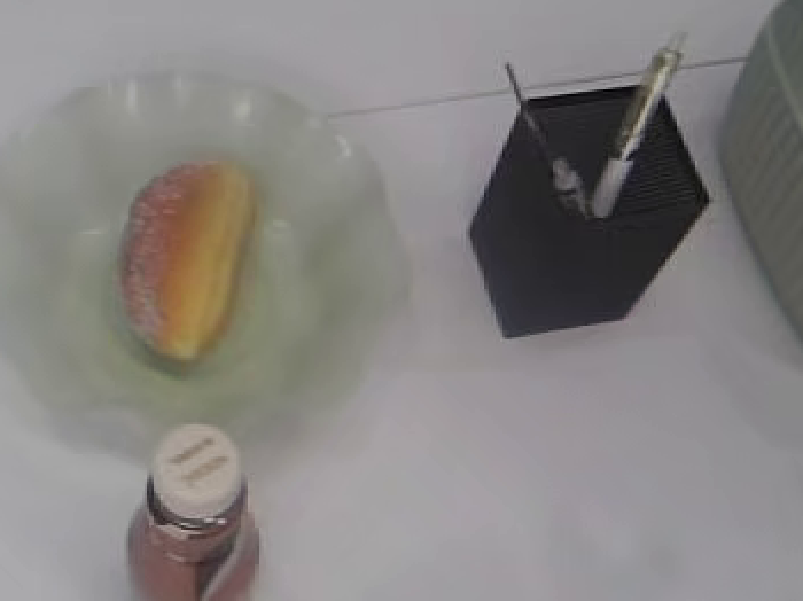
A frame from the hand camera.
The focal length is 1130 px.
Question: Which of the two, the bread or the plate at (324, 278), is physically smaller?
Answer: The bread

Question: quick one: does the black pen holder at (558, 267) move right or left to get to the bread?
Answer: Left

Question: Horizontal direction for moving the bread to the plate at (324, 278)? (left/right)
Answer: Right

